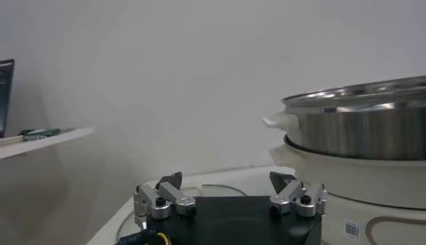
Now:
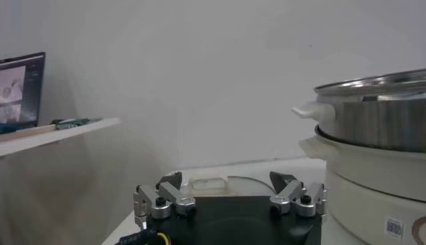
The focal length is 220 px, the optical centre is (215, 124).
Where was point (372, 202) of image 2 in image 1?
[333, 206]
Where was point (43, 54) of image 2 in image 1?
[12, 61]
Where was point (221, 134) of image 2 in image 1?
[198, 142]
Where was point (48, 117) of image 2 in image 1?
[16, 128]
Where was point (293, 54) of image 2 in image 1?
[266, 65]
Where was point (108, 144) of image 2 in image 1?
[83, 155]
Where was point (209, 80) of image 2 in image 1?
[186, 89]
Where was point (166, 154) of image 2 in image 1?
[143, 164]
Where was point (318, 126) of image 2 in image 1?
[287, 135]
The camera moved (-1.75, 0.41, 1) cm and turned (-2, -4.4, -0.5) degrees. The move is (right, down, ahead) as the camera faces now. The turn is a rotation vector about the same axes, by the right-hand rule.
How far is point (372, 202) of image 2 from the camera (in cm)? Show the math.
Same point in image 1: (333, 206)
Lens distortion: small
Without the rotation = (333, 206) rotated by (2, 4.4, 0.5) degrees = (353, 202)
Shift in x = 353 - 372 = -19 px
Pixels from centre = 353 - 215 = 138 px
Depth = (focal length * move right - pixels from centre * move ahead) / shift = (220 * (-1.75) - 138 * 1) / (-19) = (-385 - 138) / (-19) = -523 / (-19) = 27.5 cm
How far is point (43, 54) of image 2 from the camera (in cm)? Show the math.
Same point in image 1: (12, 61)
Lens distortion: small
Without the rotation = (12, 61) rotated by (2, 4.4, 0.5) degrees = (40, 55)
Shift in x = 40 - 43 = -3 px, too small to triangulate
Depth by eye: about 66.9 cm
